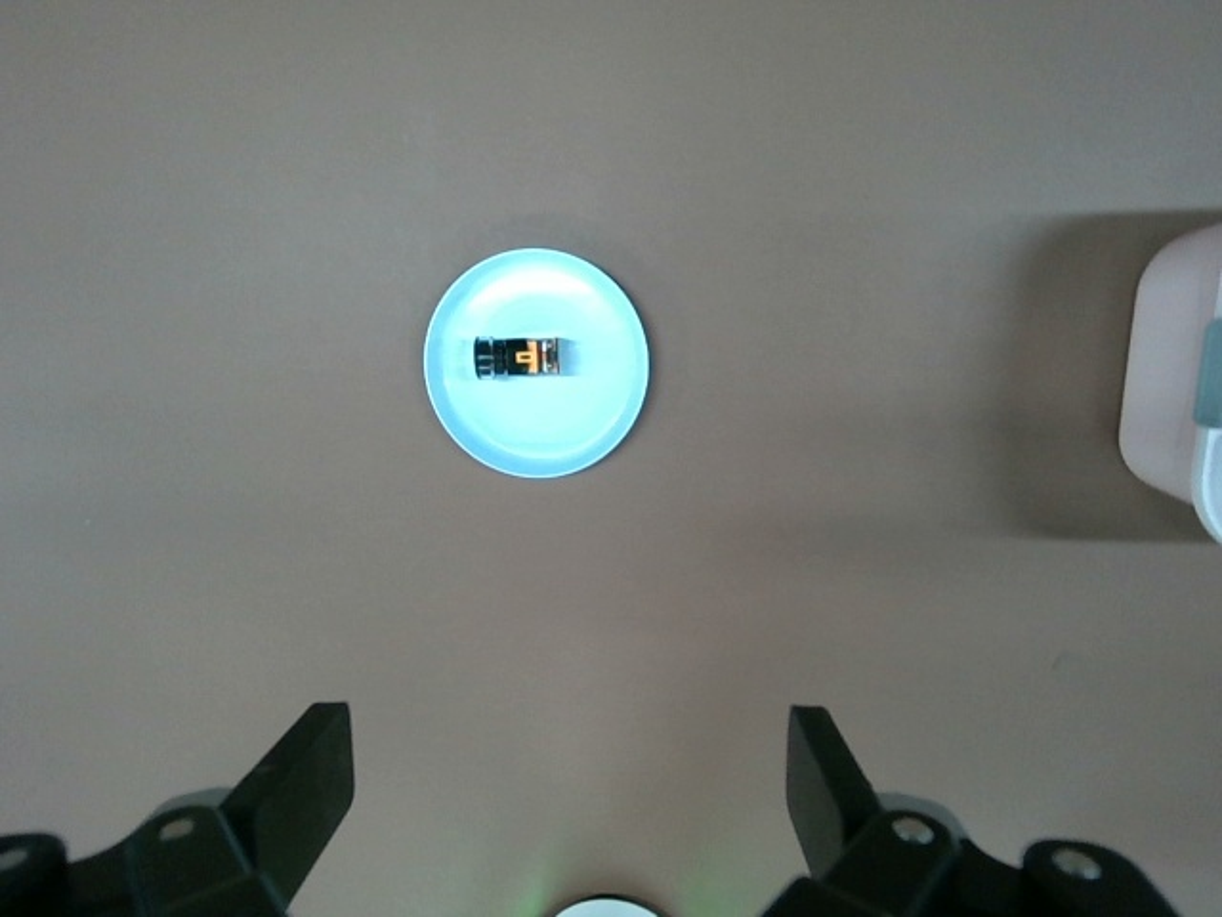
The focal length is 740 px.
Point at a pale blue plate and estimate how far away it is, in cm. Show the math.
Location: (535, 432)
Edges: (536, 249), (536, 478)
Size in pixels = 478 - 249 = 229 px
Physical size ≈ 18.5 cm
Depth = focal length × physical size / size in pixels = 740 × 18.5 / 229 = 59.8 cm
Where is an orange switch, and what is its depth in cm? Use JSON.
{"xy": [522, 358], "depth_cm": 58.1}
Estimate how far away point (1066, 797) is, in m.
0.65
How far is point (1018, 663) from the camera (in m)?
0.63
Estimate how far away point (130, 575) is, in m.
0.69
